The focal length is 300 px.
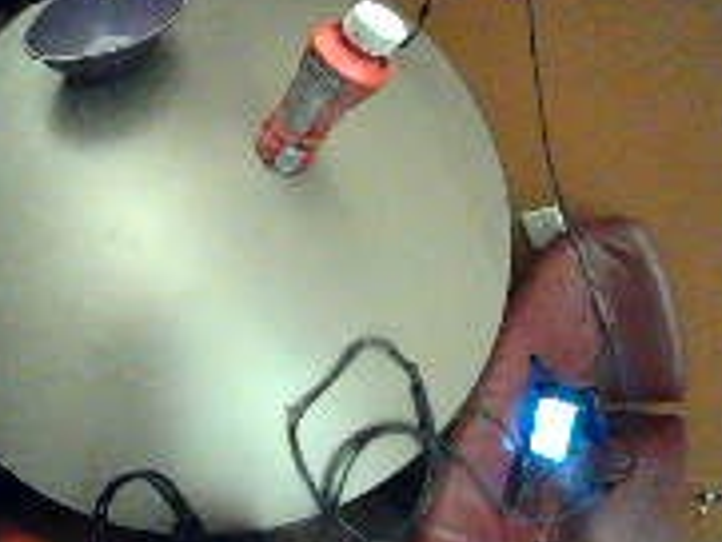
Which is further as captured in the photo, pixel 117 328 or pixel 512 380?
pixel 512 380

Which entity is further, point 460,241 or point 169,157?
point 460,241

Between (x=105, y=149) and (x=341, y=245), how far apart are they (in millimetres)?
260

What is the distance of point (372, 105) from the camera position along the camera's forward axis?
416 millimetres

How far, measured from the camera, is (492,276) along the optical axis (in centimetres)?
49.1

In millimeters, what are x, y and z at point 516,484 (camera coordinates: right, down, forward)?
(268, 340, 383)

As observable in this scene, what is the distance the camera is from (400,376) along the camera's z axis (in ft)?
1.140

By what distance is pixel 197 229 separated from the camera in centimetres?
25.7

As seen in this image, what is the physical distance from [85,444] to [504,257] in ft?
2.077

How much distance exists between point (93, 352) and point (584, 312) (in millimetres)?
841

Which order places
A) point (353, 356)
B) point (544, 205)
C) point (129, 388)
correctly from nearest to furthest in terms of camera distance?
1. point (129, 388)
2. point (353, 356)
3. point (544, 205)

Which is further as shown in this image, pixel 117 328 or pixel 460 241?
pixel 460 241

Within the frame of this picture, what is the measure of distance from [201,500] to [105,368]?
146mm

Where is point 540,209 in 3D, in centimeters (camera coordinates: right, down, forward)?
(48.8, -18.7, 76.6)

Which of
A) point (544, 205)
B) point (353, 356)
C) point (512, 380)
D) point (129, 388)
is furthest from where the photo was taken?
point (544, 205)

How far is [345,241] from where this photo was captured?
0.342 m

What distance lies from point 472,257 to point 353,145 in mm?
245

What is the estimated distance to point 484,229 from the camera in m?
0.503

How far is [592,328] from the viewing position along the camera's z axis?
24.15 inches

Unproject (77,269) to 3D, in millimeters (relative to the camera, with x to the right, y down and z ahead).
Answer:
(-234, -15, 191)

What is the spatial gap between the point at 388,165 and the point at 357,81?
21.5cm

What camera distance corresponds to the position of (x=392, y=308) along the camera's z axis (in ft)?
1.179

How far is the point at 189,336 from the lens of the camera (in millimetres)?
233
